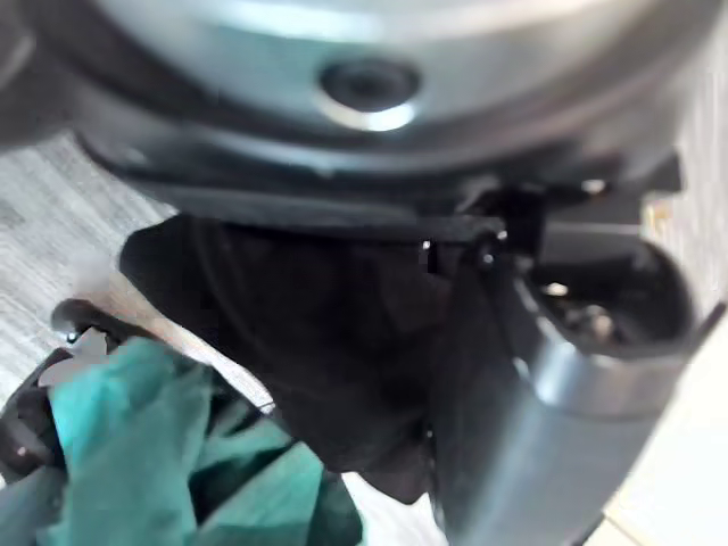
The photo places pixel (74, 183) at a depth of 490 mm.
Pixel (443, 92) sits 44 mm from the camera.
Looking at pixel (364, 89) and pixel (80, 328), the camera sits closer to pixel (364, 89).
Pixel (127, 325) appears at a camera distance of 587 mm.
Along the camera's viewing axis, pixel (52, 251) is 507 mm out.
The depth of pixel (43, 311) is 527 mm.
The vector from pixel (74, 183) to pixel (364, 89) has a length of 641 mm.
